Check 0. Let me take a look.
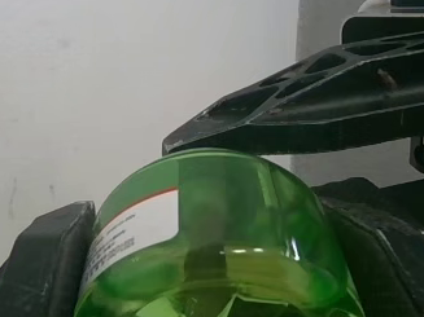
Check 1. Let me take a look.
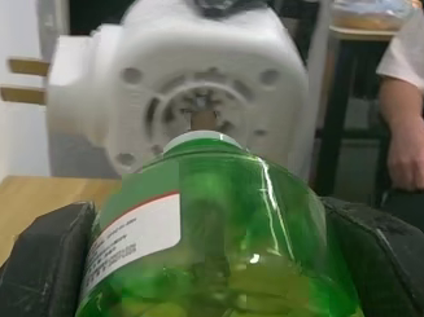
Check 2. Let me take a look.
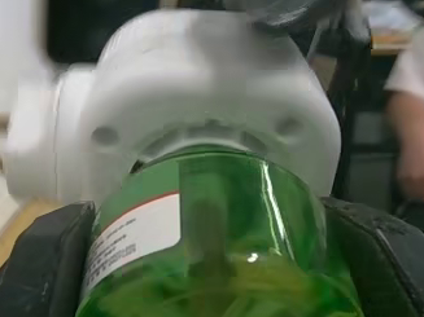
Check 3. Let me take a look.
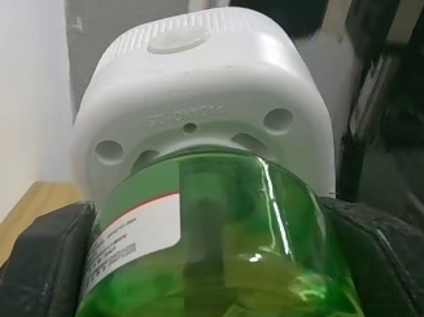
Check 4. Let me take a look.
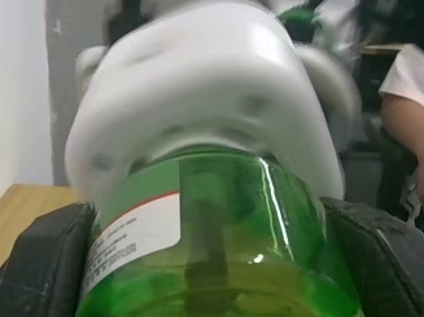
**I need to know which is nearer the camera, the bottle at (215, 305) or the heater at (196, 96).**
the bottle

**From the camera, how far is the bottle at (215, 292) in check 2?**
approx. 6.7cm

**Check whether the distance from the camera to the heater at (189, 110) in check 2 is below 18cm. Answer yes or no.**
yes

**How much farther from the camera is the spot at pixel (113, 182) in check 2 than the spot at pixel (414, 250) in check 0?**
3.1cm

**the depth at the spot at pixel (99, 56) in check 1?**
approx. 12.9cm

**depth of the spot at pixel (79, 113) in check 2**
approx. 10.6cm

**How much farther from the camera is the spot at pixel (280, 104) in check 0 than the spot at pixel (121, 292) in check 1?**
2.5cm

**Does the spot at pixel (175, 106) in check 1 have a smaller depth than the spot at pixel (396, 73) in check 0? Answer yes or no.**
no

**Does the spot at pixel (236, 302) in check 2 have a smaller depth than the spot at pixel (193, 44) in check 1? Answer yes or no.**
yes

